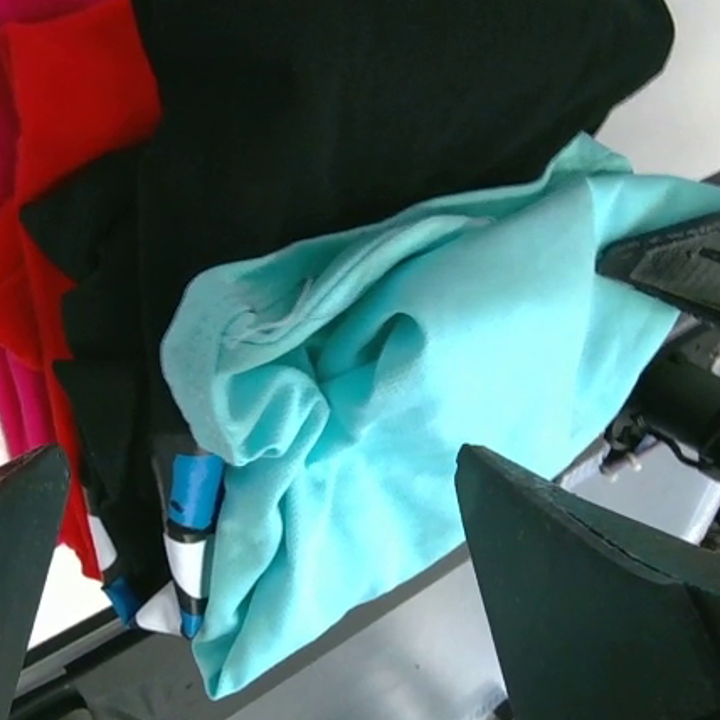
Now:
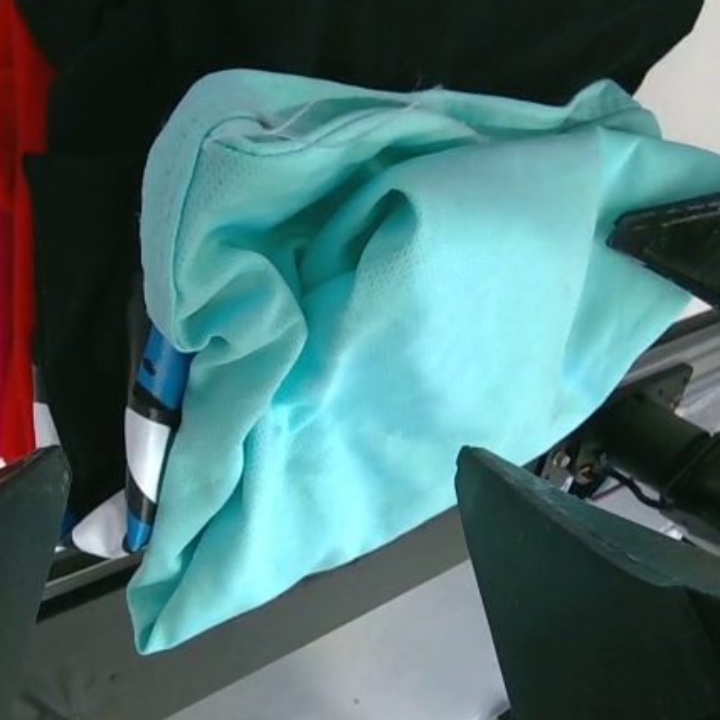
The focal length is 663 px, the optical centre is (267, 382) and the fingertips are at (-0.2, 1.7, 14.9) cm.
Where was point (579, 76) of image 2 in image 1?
[550, 145]
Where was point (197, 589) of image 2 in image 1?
[256, 636]
